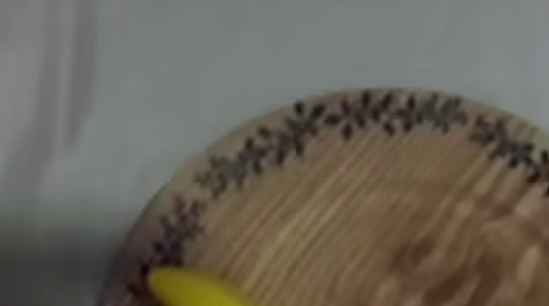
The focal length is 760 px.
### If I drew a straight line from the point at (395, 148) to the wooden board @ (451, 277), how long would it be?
8.4 cm.

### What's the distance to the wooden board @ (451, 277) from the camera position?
42.5 cm.

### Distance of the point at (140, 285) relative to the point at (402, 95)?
19.3 cm.

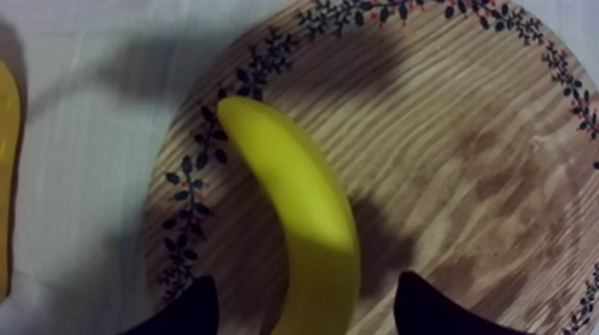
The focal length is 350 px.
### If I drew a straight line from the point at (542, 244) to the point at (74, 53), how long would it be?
33.4 cm.

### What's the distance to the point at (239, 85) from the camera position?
17.7 cm.

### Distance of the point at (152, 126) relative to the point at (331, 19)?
11.8 cm.

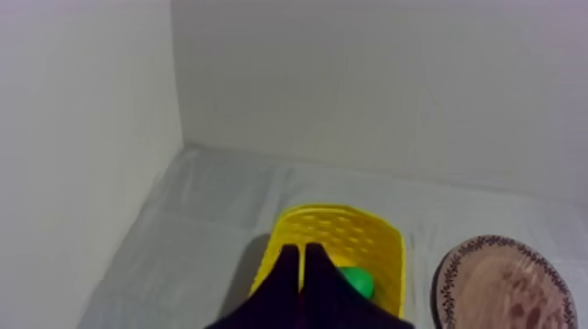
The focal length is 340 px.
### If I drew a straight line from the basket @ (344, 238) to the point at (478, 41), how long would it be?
44.6 cm.

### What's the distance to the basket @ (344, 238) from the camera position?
53.5 cm.

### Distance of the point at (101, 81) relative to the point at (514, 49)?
74.1 cm.

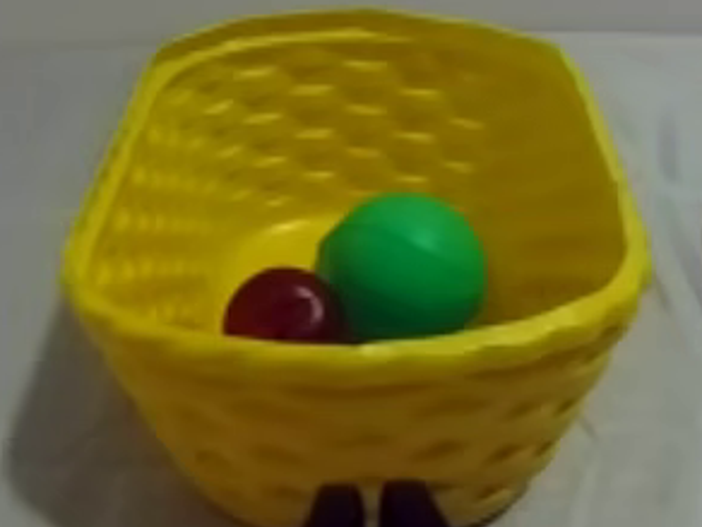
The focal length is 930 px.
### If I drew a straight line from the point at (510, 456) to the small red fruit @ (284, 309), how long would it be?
10.3 cm.

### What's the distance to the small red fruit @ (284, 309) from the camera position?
34.9 cm.

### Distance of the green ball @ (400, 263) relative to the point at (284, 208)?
11.8 cm.

